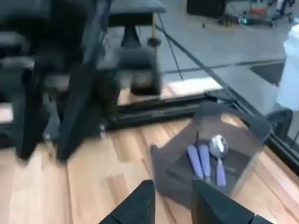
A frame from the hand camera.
How far forward must the end effector still travel before its fingertips come level with the dark tub at [212, 158] in centimeters?
37.9
Please report the left/right offset of the dark tub at [212, 158] from the gripper. Report lengths in centimeters. Use signs: + is right.
10.4
